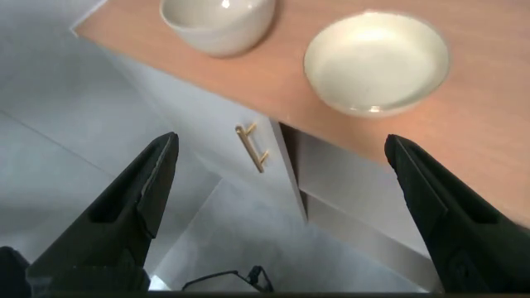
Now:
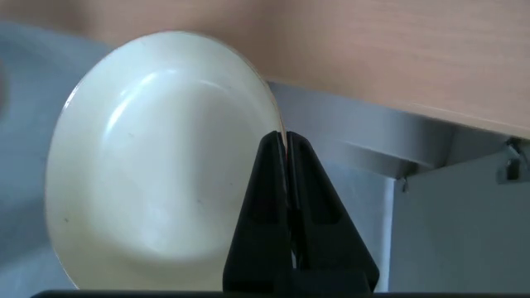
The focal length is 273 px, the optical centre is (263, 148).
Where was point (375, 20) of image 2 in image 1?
[461, 115]
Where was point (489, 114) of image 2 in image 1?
out of view
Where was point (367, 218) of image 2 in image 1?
out of view
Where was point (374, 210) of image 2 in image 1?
out of view
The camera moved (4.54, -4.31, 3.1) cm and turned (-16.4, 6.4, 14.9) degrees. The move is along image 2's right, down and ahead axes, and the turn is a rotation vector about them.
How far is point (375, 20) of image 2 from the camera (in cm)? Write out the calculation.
Match in image 1: (461, 115)
Lens distortion: small
Corrected for the turn = (461, 115) rotated by (16.4, -6.4, -14.9) degrees = (410, -13)
Shift in x = 410 − 375 = 35 px
Pixels from centre = 410 − 263 = 147 px
Depth = (focal length × move right − pixels from centre × move ahead) / shift = (273 × 4.54 − 147 × 3.1) / 35 = (1239.42 − 455.7) / 35 = 783.72 / 35 = 22.4 cm
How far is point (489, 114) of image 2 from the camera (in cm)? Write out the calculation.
Match in image 1: out of view, so can't triangulate
Estimated depth ≈ 18.7 cm
